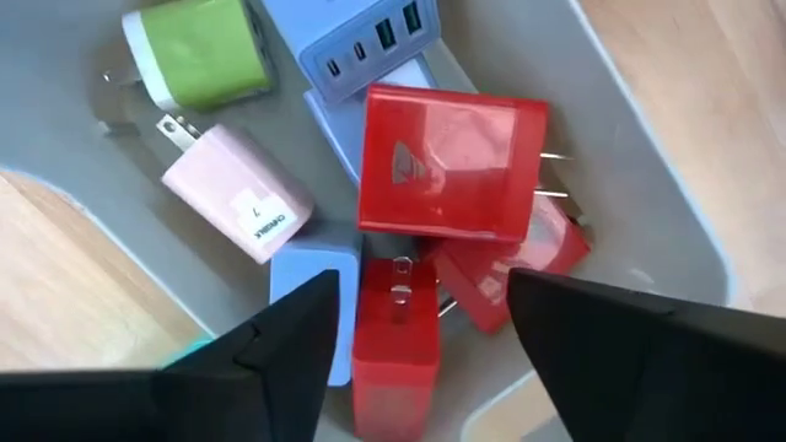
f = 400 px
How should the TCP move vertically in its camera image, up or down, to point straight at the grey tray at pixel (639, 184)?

Up

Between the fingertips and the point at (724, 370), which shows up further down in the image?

The point at (724, 370)

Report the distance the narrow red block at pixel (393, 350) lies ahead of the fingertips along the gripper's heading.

0.7 centimetres

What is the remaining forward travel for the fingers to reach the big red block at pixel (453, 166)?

2.4 centimetres

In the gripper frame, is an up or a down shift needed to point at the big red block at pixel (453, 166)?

Up

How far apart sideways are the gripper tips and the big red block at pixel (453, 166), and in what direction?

Right by 0.8 centimetres

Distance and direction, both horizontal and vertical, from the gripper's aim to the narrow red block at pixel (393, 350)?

Left by 1.0 centimetres / down by 2.7 centimetres

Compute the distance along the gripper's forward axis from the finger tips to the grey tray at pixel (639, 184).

2.2 centimetres

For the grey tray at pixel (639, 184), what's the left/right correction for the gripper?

Right by 6.5 centimetres

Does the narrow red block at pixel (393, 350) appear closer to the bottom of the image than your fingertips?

Yes

